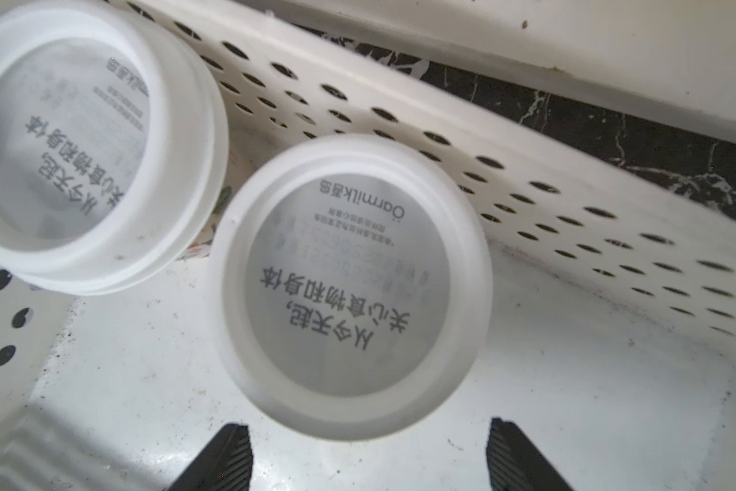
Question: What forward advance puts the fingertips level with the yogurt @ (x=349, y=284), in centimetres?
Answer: 1.5 centimetres

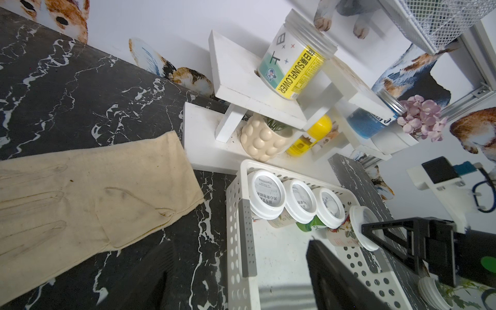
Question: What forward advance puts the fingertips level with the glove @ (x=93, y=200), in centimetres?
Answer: 9.1 centimetres

